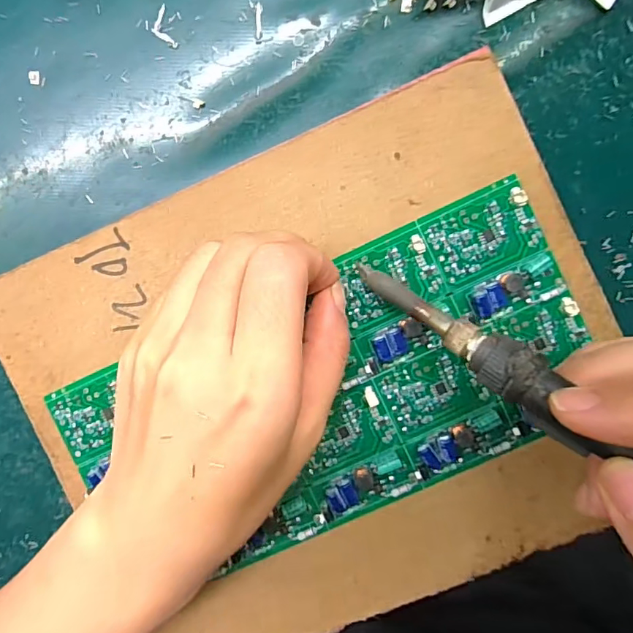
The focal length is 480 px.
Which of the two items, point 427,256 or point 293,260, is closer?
point 293,260

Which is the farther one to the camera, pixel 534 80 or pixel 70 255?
pixel 534 80

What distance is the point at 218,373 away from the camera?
0.14 metres

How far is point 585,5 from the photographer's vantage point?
0.22m

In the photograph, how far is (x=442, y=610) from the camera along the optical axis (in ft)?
1.09

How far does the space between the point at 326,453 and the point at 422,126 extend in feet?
0.49

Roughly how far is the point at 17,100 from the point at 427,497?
0.884 ft

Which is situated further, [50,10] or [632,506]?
[50,10]

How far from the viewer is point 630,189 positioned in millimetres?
238

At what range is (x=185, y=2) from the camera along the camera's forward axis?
208 mm

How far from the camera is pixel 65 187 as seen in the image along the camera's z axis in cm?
21.7

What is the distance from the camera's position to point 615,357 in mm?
169

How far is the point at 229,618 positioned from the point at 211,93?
0.25 m

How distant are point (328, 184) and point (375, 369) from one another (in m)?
0.08

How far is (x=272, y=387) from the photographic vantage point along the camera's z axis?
13.8 centimetres

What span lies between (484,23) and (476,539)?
23.7 centimetres

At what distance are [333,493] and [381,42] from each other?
20.4cm

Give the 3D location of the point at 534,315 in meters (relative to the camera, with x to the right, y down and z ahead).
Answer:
(0.090, -0.002, 0.213)

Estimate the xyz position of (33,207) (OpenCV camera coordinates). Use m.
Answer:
(-0.139, -0.053, 0.216)

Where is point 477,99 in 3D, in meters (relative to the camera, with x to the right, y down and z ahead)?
(0.069, -0.095, 0.209)

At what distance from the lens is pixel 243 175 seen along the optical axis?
0.676 feet
